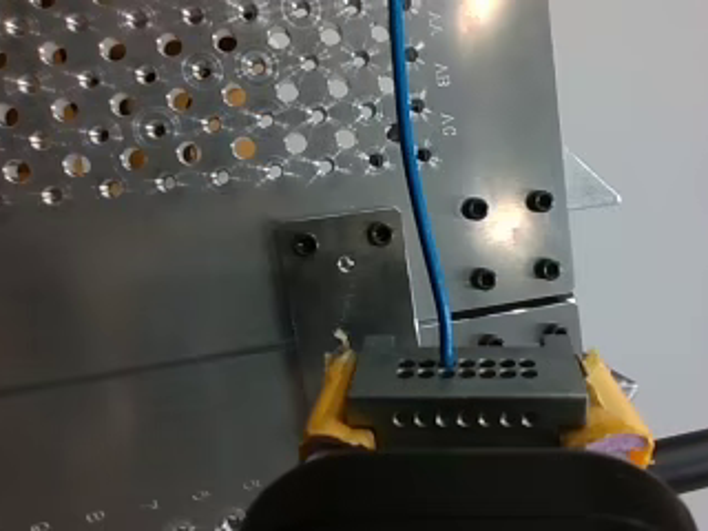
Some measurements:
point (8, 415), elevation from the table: 0.0cm.
